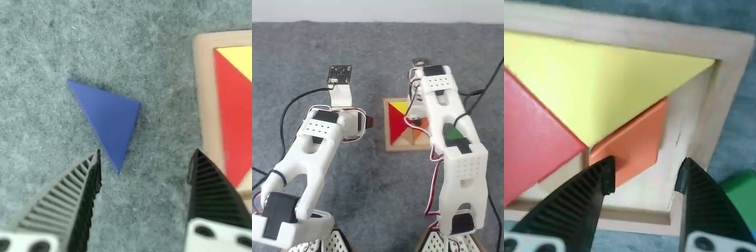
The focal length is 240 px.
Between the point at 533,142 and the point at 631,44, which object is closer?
the point at 631,44

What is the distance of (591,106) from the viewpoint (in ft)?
0.368

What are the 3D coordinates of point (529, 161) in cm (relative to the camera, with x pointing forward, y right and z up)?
(13.0, -5.5, -1.9)

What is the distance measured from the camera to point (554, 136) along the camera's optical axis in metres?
0.122

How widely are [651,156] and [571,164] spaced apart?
1.77 inches

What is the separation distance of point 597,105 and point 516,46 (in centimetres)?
4.1

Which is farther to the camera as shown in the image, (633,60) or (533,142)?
(533,142)

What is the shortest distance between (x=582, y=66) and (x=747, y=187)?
110 millimetres

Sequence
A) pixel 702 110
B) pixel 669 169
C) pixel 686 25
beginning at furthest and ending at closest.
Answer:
pixel 669 169
pixel 702 110
pixel 686 25

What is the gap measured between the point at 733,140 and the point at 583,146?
0.080 meters

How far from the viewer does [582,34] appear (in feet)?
0.317

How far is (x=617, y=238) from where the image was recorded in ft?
0.558

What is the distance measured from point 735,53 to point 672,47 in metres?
0.027

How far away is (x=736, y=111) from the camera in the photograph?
0.118 meters

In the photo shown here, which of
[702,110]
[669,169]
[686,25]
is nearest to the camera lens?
[686,25]

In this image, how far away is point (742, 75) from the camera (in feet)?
0.358

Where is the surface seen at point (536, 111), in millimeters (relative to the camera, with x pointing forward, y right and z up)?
(114, -45, 7)

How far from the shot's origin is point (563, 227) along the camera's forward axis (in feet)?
0.262

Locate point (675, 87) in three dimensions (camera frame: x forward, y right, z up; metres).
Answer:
(0.108, 0.021, 0.017)

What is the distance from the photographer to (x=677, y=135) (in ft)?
0.423

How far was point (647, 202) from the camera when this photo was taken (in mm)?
154

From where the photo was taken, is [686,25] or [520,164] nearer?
[686,25]
